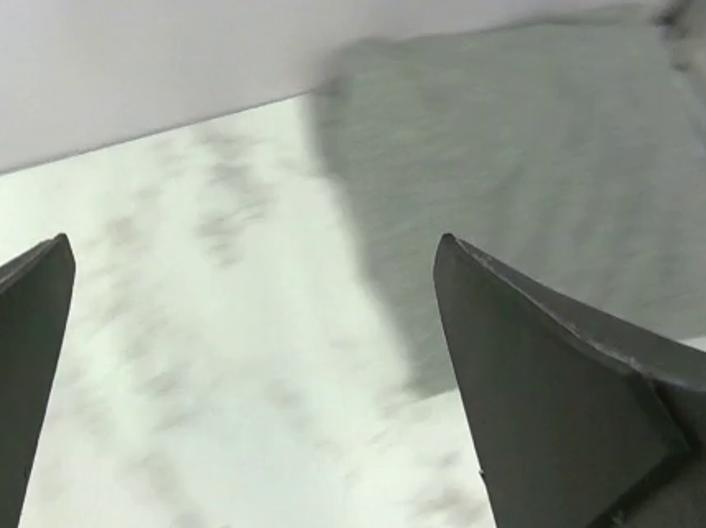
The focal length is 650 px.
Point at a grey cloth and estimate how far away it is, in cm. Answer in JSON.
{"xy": [538, 142], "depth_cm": 50.2}
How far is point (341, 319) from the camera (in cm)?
46.2
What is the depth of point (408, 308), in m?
0.457
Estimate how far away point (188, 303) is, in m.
0.486
